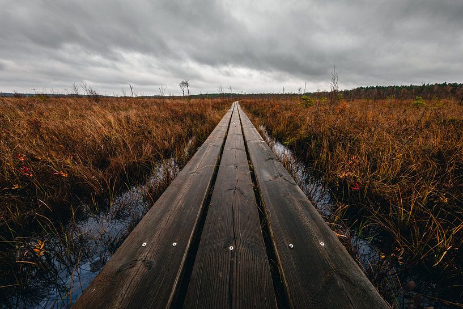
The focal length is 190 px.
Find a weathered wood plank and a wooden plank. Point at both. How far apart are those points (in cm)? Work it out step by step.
Weathered wood plank: at (308, 238), depth ≈ 85.7 cm
Wooden plank: at (156, 238), depth ≈ 85.2 cm
Offset across the image ≈ 66.4 cm
Depth offset = 85.7 - 85.2 = 0.5 cm
Total distance = sqrt(offset across the image^2 + depth offset^2) = sqrt(66.4^2 + 0.5^2) = 66.4 cm
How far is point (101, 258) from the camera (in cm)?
102.1
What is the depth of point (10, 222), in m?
1.113
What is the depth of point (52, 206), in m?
1.252
